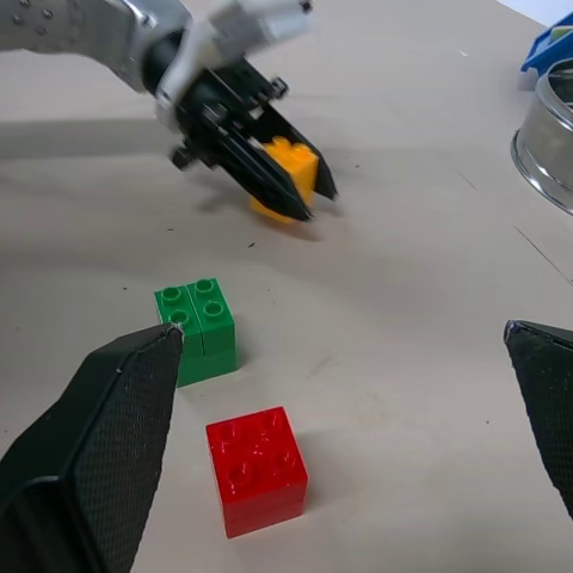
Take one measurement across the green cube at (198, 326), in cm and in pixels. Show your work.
Real size ≈ 4.5 cm
Edges: (187, 284), (212, 376)
Size in the image = √((212 − 187)² + (376 − 284)²) = 95 px
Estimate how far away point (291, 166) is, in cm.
28.1
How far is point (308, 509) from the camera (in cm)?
18.3
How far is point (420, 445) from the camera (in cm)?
20.5
